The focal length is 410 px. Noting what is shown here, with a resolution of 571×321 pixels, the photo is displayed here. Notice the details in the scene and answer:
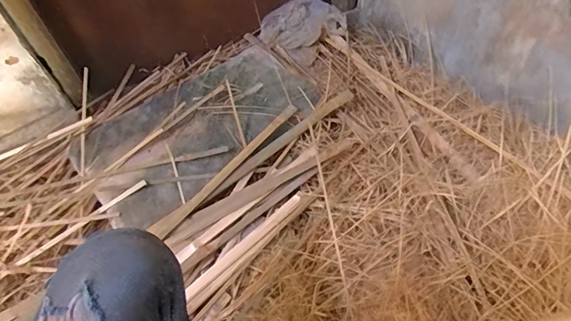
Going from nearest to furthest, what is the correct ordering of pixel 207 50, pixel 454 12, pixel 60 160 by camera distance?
pixel 454 12, pixel 60 160, pixel 207 50

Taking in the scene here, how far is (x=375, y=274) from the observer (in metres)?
0.787

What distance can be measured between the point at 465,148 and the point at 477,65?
0.206 meters

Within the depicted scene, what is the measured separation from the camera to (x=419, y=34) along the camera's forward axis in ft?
3.561

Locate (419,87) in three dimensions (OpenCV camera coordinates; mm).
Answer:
(345, -188, 1053)

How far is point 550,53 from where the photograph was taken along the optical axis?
782 millimetres

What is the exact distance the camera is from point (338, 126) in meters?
1.036

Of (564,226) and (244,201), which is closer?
(564,226)

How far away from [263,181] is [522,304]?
537 mm

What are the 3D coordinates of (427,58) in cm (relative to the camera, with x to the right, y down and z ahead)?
(37.6, -26.9, 108.3)

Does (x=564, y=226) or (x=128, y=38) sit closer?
(x=564, y=226)

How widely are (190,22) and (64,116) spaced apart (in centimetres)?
43.8

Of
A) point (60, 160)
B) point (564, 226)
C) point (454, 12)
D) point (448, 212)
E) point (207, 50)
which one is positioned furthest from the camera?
point (207, 50)

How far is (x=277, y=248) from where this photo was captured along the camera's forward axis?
849 mm

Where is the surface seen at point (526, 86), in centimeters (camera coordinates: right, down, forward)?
(50.0, -15.4, 85.1)

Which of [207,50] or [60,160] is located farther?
[207,50]

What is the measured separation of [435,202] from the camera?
2.680ft

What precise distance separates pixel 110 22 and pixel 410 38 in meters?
0.811

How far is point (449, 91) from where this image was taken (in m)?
1.013

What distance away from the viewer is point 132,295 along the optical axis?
0.385 m

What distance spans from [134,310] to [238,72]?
2.675ft

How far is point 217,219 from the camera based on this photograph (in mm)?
879

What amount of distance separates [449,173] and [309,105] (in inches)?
14.15
